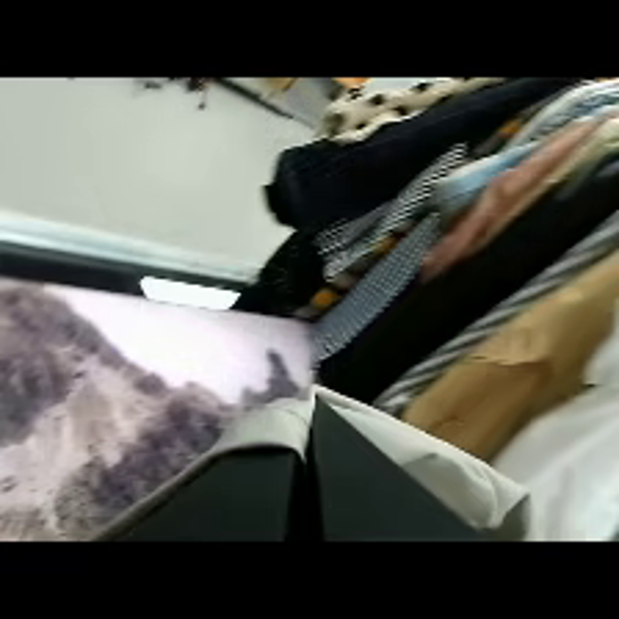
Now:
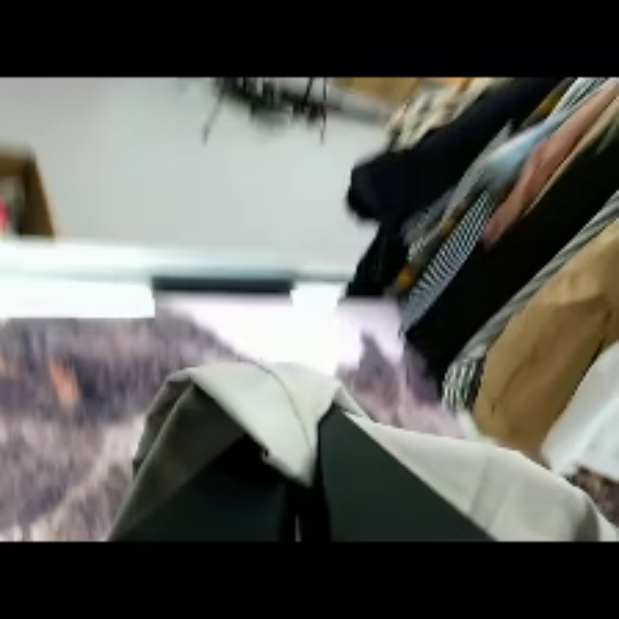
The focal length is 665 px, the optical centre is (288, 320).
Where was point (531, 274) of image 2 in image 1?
[473, 320]
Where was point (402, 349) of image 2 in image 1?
[313, 380]
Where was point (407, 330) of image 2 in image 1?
[319, 360]
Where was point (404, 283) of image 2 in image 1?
[323, 307]
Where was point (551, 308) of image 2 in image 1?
[491, 365]
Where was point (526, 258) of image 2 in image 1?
[468, 305]
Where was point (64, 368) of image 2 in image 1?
out of view
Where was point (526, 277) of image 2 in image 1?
[465, 326]
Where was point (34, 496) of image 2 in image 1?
out of view
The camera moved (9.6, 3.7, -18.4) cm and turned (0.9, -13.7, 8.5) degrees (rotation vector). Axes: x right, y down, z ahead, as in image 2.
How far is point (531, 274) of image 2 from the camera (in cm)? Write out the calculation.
Match in image 1: (473, 320)
Lens distortion: small
Without the rotation = (473, 320) rotated by (-0.9, 13.7, -8.5) degrees = (658, 288)
Shift in x = 658 - 531 = 127 px
Pixels from centre = 658 - 288 = 370 px
Depth = (focal length * move right - pixels from centre * move ahead) / shift = (665 * 9.6 - 370 * (-18.4)) / 127 = (6384 - (-6808)) / 127 = 13192 / 127 = 103.9 cm
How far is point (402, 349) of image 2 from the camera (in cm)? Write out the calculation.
Match in image 1: (313, 380)
Lens distortion: small
Without the rotation = (313, 380) rotated by (-0.9, 13.7, -8.5) degrees = (486, 377)
Shift in x = 486 - 402 = 84 px
Pixels from centre = 486 - 288 = 198 px
Depth = (focal length * move right - pixels from centre * move ahead) / shift = (665 * 9.6 - 198 * (-18.4)) / 84 = (6384 - (-3643.2)) / 84 = 10027.2 / 84 = 119.4 cm
